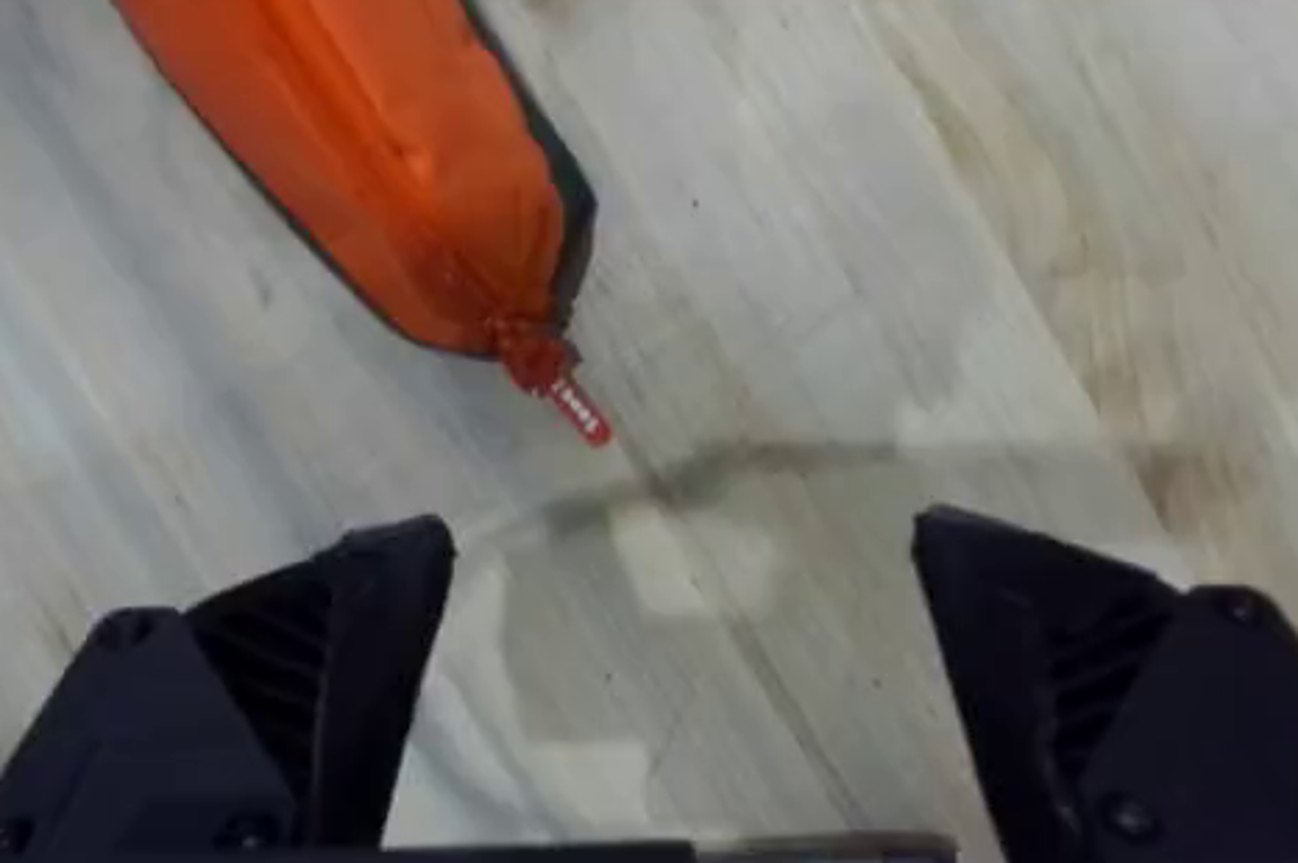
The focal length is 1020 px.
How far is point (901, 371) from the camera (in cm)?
32.5
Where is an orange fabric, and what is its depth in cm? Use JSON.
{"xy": [341, 79], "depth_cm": 23.9}
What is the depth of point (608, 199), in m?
0.327
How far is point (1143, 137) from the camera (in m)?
0.316
